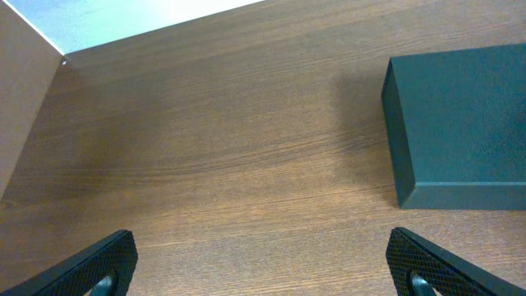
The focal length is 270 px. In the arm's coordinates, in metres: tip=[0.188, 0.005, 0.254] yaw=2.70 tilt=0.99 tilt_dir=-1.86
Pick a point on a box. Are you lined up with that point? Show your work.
Box: pixel (454, 93)
Spot straight below the gripper: (310, 282)
Offset right in the image ~ 0.185 m
Offset up in the image ~ 0.191 m
Image right, in the arm's axes = (cos(yaw), sin(yaw)) = (cos(2.70), sin(2.70)) = (-0.904, 0.427)
Image up, in the arm's axes = (-sin(yaw), cos(yaw)) = (-0.427, -0.904)
Move = offset right * image right + offset up * image up = 0.185 * (-0.904, 0.427) + 0.191 * (-0.427, -0.904) = (-0.249, -0.094) m
New position = tip + move = (0.188, 0.005) + (-0.249, -0.094) = (-0.061, -0.089) m
Distance to move = sqrt((-0.249)**2 + (-0.094)**2) = 0.266 m
Lined up (within 0.02 m)? 0.266 >= 0.02, so no
